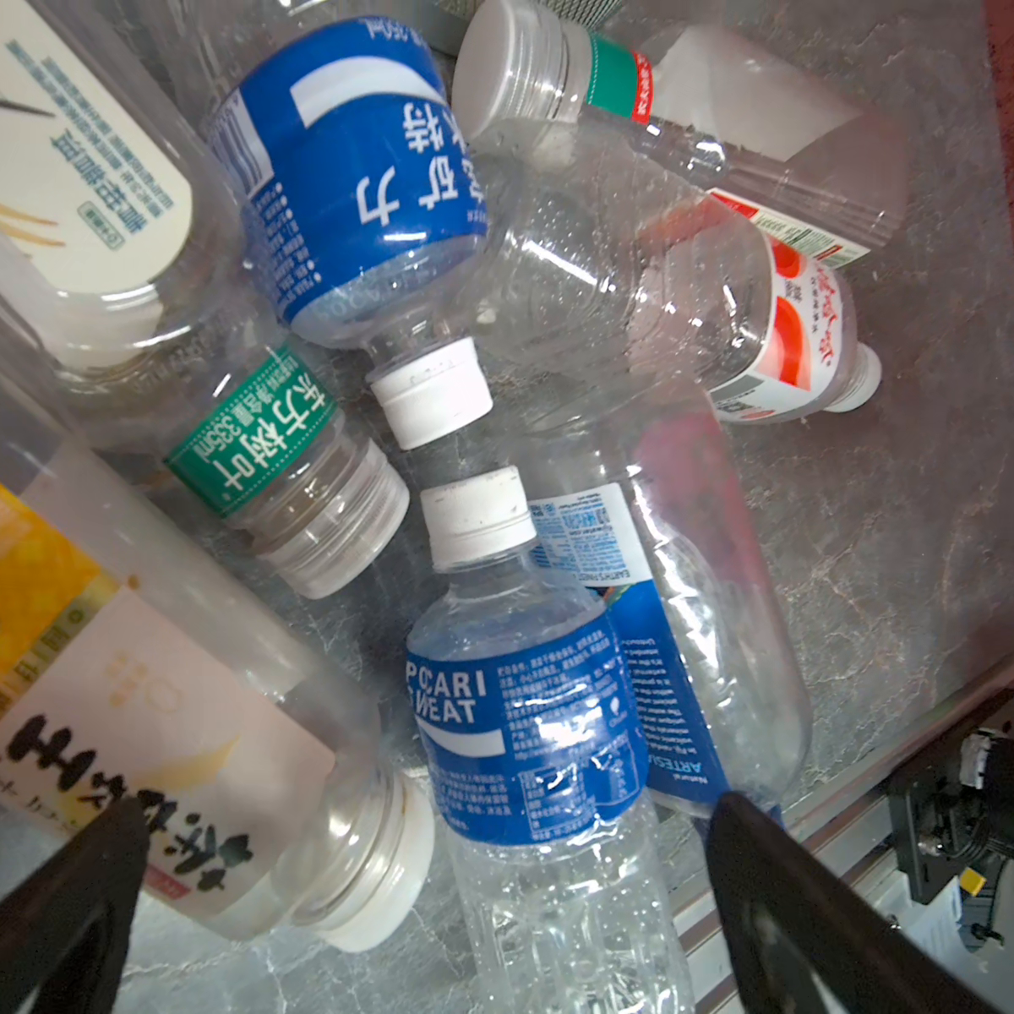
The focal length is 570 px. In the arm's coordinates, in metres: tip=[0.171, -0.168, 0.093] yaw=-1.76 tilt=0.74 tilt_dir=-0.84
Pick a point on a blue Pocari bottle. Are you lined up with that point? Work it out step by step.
Blue Pocari bottle: pixel (514, 670)
Spot straight below the gripper: (348, 773)
Offset right in the picture ~ 0.043 m
Offset up in the picture ~ 0.016 m
Picture right, in the arm's axes = (cos(yaw), sin(yaw)) = (cos(-1.76), sin(-1.76)) = (-0.188, -0.982)
Picture up, in the arm's axes = (-sin(yaw), cos(yaw)) = (0.982, -0.188)
Move = offset right * picture right + offset up * picture up = 0.043 * (-0.188, -0.982) + 0.016 * (0.982, -0.188) = (0.008, -0.045) m
Goal = tip + move = (0.171, -0.168) + (0.008, -0.045) = (0.179, -0.213) m
Distance to move = sqrt(0.008**2 + (-0.045)**2) = 0.046 m
Lined up (within 0.02 m)? 0.046 >= 0.02, so no
